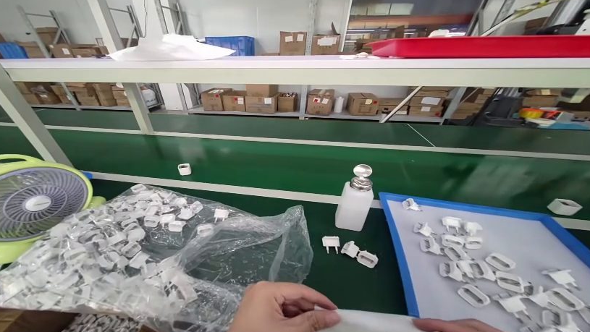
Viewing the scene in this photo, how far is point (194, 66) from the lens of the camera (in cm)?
45.7

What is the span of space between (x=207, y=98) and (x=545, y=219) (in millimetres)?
3568

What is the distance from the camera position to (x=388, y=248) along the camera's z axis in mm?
504

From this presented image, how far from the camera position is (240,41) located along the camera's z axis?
8.743 ft

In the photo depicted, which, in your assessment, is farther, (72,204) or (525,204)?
(525,204)

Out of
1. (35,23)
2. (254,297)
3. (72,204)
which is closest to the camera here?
(254,297)

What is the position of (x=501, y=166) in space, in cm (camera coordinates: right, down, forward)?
(130.9, -0.8, 165.6)

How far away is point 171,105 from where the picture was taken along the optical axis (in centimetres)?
348.3

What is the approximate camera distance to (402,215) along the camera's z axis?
0.589m

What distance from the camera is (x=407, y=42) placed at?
0.421 meters

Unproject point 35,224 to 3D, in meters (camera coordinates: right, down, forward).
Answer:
(-0.534, 0.161, 0.415)

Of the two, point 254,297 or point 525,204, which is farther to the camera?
point 525,204

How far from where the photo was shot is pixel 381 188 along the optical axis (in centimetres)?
191.8

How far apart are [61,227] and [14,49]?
5.245 meters

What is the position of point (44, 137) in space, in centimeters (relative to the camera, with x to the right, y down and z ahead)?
(-75.0, -11.0, 57.5)

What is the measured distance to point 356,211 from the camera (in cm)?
51.6

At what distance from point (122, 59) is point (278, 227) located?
24.10 inches

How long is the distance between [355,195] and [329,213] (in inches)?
4.76

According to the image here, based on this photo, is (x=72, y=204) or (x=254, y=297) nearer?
(x=254, y=297)

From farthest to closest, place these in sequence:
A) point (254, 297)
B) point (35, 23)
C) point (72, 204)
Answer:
point (35, 23) → point (72, 204) → point (254, 297)

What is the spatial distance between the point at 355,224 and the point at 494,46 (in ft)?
1.681

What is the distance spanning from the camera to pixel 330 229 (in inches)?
22.39

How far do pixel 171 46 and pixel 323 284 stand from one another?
0.681 m
